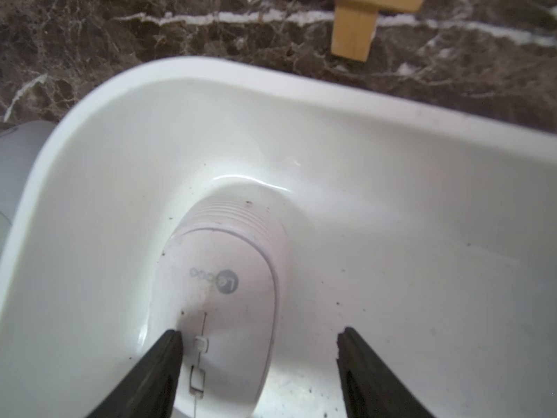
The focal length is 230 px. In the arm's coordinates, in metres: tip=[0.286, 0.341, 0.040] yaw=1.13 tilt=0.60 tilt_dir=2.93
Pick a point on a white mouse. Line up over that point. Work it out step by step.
White mouse: at (222, 289)
Spot straight below the gripper: (258, 343)
Error right in the image: about -0.013 m
Error up in the image: about 0.020 m
Image right, in the arm's axes = (cos(yaw), sin(yaw)) = (cos(1.13), sin(1.13)) = (0.427, 0.904)
Image up, in the arm's axes = (-sin(yaw), cos(yaw)) = (-0.904, 0.427)
Move = error right * image right + error up * image up = -0.013 * (0.427, 0.904) + 0.020 * (-0.904, 0.427) = (-0.024, -0.003) m
Goal = tip + move = (0.286, 0.341) + (-0.024, -0.003) = (0.262, 0.338) m
Distance to move = sqrt((-0.024)^2 + (-0.003)^2) = 0.024 m
Already lined up (within 0.02 m)? 0.024 >= 0.02, so no
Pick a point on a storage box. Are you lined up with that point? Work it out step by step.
Storage box: at (98, 151)
Spot straight below the gripper: (258, 343)
Error right in the image: about -0.050 m
Error up in the image: about 0.066 m
Image right, in the arm's axes = (cos(yaw), sin(yaw)) = (cos(1.13), sin(1.13)) = (0.427, 0.904)
Image up, in the arm's axes = (-sin(yaw), cos(yaw)) = (-0.904, 0.427)
Move = error right * image right + error up * image up = -0.050 * (0.427, 0.904) + 0.066 * (-0.904, 0.427) = (-0.081, -0.017) m
Goal = tip + move = (0.286, 0.341) + (-0.081, -0.017) = (0.205, 0.324) m
Distance to move = sqrt((-0.081)^2 + (-0.017)^2) = 0.083 m
Lined up (within 0.02 m)? 0.083 >= 0.02, so no
